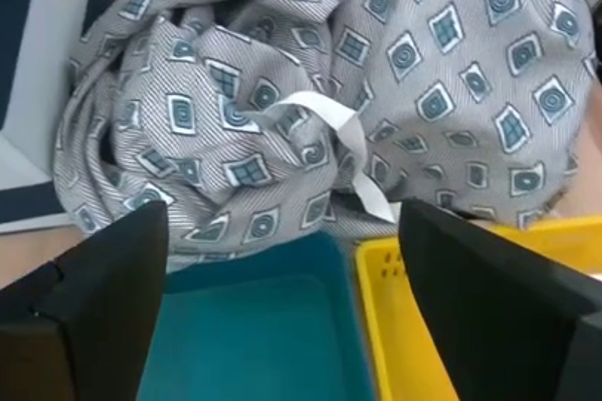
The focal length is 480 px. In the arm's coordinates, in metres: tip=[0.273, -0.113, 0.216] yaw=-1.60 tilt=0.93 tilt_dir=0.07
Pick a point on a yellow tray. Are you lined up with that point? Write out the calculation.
Yellow tray: pixel (601, 245)
Spot straight below the gripper: (312, 365)
Gap right in the picture ≈ 0.170 m
Gap up in the picture ≈ 0.052 m
Picture right, in the arm's axes = (cos(yaw), sin(yaw)) = (cos(-1.60), sin(-1.60)) = (-0.029, -1.000)
Picture up, in the arm's axes = (-sin(yaw), cos(yaw)) = (1.000, -0.029)
Move = gap right · picture right + gap up · picture up = 0.170 · (-0.029, -1.000) + 0.052 · (1.000, -0.029) = (0.047, -0.172) m
New position = tip + move = (0.273, -0.113) + (0.047, -0.172) = (0.320, -0.285) m
Distance to move = √(0.047² + (-0.172)²) = 0.178 m
Lined up (within 0.02 m)? 0.178 ≥ 0.02, so no
